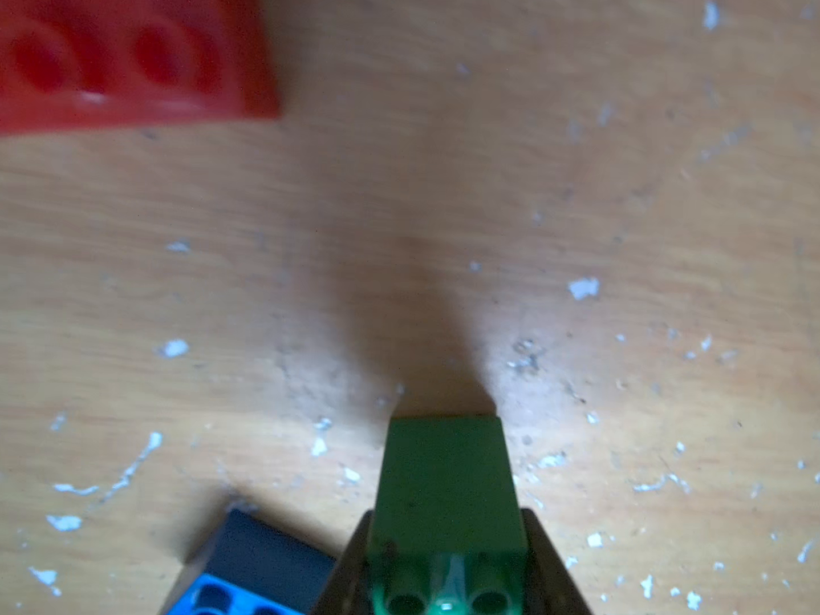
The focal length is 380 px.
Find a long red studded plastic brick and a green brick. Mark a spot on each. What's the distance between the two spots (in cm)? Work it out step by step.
Long red studded plastic brick: at (19, 47), depth ≈ 5.4 cm
Green brick: at (448, 534), depth ≈ 7.3 cm
Gap in the image plane ≈ 9.6 cm
Depth gap = 7.3 - 5.4 = 1.9 cm
Distance = sqrt(gap in the image plane^2 + depth gap^2) = sqrt(9.6^2 + 1.9^2) = 9.8 cm
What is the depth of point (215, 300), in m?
0.088
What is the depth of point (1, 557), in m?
0.113
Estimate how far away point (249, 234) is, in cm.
8.2
